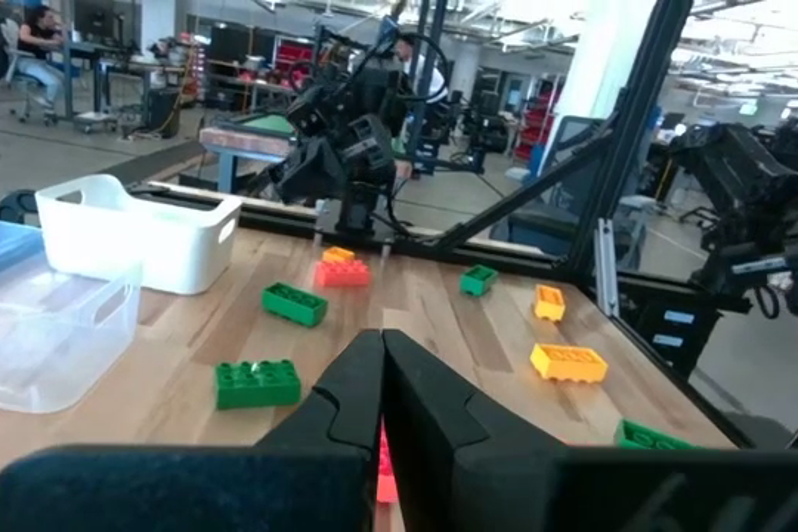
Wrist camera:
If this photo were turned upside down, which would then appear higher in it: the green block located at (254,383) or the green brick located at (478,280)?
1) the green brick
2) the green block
2

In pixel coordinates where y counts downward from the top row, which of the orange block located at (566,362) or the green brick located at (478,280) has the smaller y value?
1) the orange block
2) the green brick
2

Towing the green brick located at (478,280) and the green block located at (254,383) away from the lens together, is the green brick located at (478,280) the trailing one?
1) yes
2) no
2

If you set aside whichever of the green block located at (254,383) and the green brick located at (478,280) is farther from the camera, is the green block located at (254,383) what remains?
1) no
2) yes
2

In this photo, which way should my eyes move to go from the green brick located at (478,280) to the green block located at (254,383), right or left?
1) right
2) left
2

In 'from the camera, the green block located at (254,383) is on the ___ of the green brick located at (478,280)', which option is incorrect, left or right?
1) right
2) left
1

